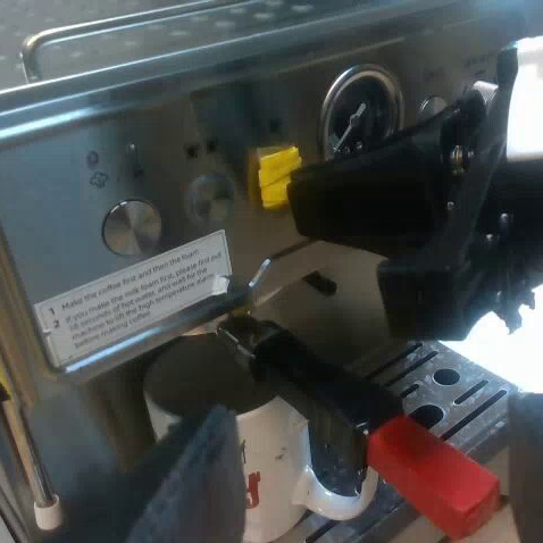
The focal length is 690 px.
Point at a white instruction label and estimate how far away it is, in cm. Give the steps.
Position in the image: (126, 298)
Edges: (44, 337), (228, 263)
Span in the image = √((228 - 44)² + (337 - 263)²) = 198 px
True span ≈ 7.0 cm
Depth = focal length · true span / span in the image = 690 · 7.0 / 198 = 24.4 cm
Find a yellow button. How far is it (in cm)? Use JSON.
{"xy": [272, 176], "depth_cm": 25.8}
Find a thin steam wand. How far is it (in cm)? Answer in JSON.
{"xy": [32, 478], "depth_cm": 35.0}
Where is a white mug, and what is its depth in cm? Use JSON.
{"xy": [273, 472], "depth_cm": 34.9}
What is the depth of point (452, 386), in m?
0.48
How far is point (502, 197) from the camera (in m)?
0.21
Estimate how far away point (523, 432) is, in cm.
10.8
